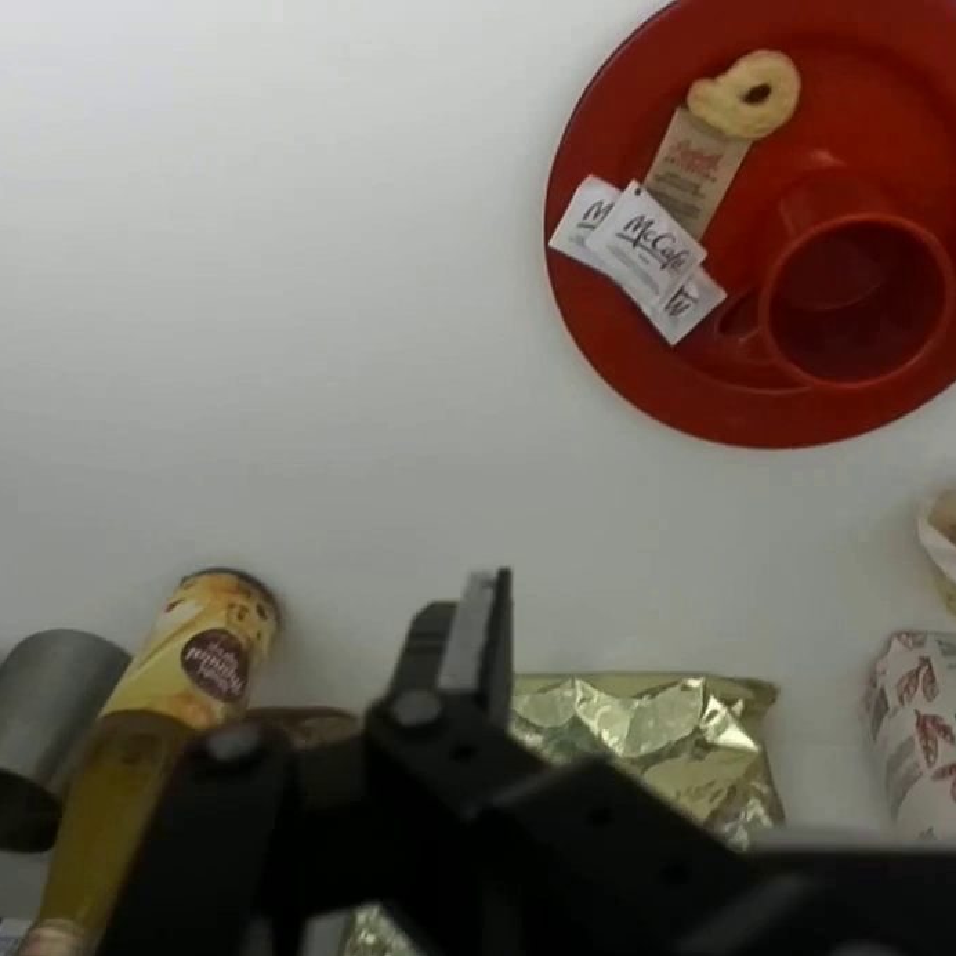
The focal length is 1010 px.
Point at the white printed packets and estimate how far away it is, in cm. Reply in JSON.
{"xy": [648, 246], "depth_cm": 54.8}
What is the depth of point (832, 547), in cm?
67.8
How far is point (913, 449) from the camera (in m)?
0.630
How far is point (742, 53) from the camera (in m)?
0.487
